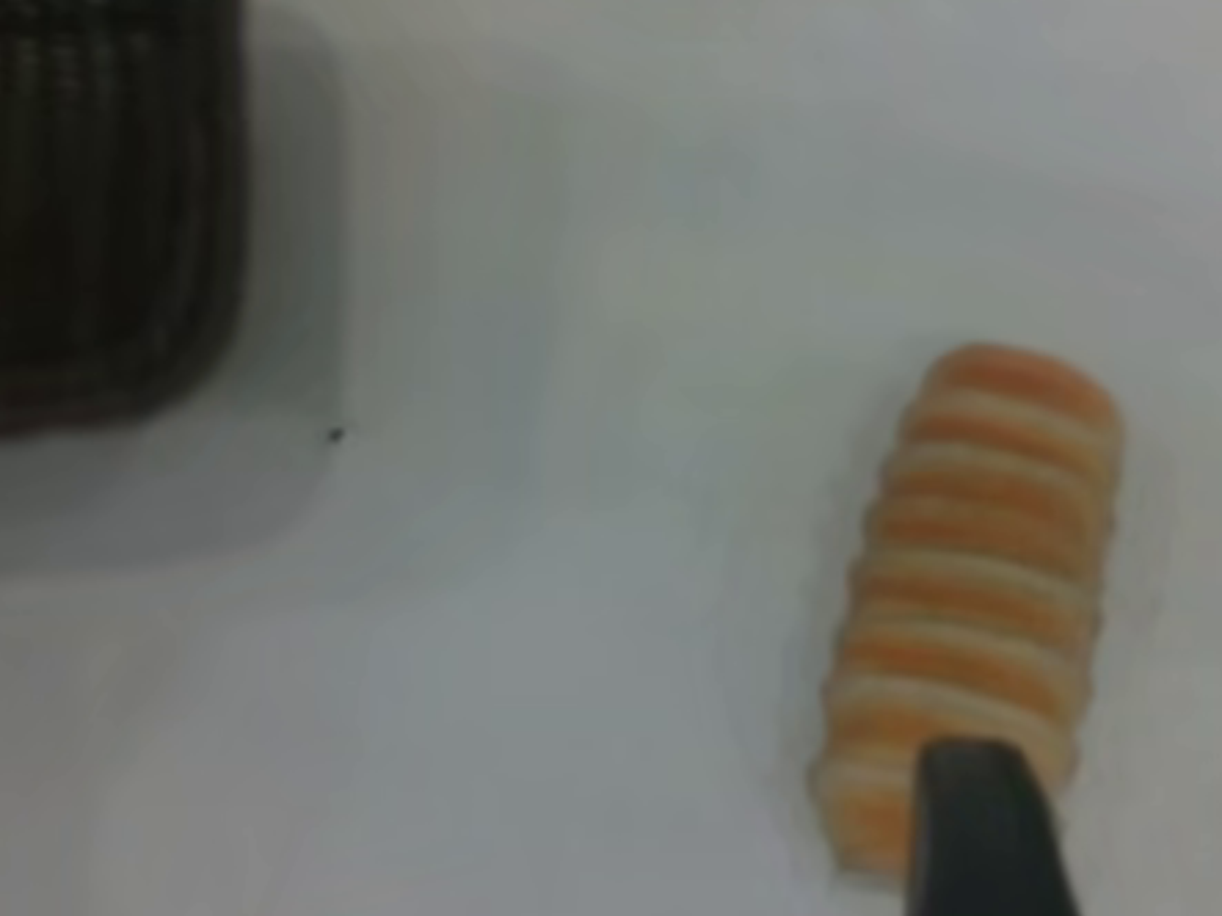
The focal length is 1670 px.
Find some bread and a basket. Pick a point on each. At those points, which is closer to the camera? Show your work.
Bread: pixel (977, 578), depth ≈ 40.8 cm
Basket: pixel (15, 89), depth ≈ 52.3 cm
Comparison: 40.8 < 52.3
Closer: bread
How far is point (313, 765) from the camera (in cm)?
43.8
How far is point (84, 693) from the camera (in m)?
0.450
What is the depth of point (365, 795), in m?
0.433
